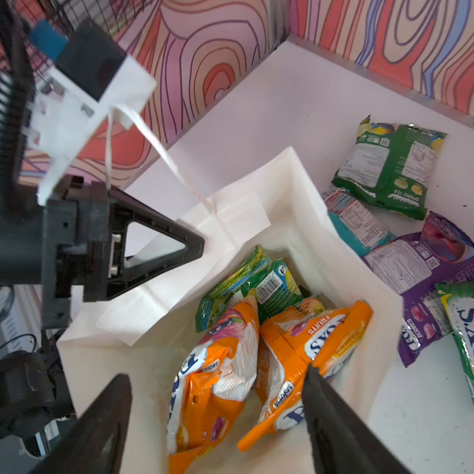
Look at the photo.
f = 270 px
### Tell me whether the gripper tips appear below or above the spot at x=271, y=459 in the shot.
In the shot, the gripper tips are above the spot at x=271, y=459.

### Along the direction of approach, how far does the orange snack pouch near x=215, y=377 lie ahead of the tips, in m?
Counting only the direction the gripper points, the orange snack pouch near x=215, y=377 is ahead of the jaw tips by 0.071 m.

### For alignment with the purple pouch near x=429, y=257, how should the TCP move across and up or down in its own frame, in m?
To center the purple pouch near x=429, y=257 on the tool axis, the gripper moves 0.266 m right and 0.082 m down.

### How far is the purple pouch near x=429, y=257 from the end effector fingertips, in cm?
The straight-line distance between the gripper tips and the purple pouch near x=429, y=257 is 35.8 cm.

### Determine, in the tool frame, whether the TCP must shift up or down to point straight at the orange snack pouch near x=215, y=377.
In the gripper's own frame, pointing straight at the orange snack pouch near x=215, y=377 requires the gripper to move down.

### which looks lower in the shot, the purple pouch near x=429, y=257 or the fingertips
The fingertips are lower in the shot.

